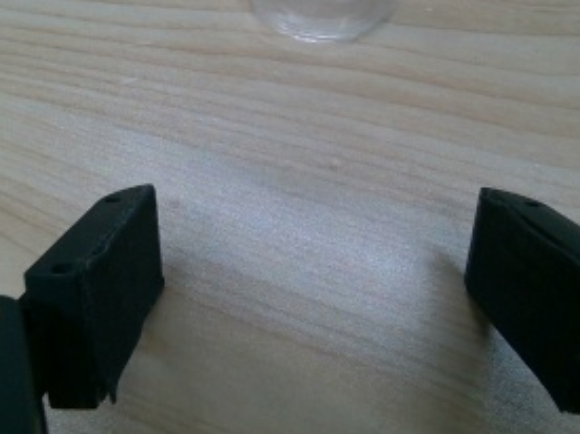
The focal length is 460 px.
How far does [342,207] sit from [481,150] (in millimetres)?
42

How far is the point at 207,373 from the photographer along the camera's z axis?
9.7 centimetres

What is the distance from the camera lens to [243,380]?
0.316 ft

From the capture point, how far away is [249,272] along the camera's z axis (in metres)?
0.106

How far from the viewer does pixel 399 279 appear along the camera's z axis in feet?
0.350

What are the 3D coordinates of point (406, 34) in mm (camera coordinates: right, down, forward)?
(36, -57, 141)

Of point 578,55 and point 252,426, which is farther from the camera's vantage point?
point 578,55

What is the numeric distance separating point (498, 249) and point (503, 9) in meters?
0.103

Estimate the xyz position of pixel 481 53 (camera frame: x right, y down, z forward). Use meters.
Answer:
(0.058, -0.050, 0.139)

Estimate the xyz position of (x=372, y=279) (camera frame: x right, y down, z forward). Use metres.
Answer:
(0.019, 0.014, 0.107)

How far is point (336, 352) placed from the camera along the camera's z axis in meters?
0.099

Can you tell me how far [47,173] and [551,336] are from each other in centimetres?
11.6

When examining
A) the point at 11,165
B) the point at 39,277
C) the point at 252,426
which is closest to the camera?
the point at 39,277

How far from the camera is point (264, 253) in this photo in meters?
0.108

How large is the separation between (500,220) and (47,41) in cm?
13.6

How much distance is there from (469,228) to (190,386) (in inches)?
2.91

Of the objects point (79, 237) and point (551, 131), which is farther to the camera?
point (551, 131)

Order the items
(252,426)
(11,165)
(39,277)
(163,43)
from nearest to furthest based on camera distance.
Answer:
(39,277) < (252,426) < (11,165) < (163,43)

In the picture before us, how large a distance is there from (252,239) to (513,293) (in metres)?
0.057

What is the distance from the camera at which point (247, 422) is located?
93mm

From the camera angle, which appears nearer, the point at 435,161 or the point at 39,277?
the point at 39,277

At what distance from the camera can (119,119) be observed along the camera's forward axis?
12.4 centimetres

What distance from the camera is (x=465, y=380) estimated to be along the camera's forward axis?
98mm
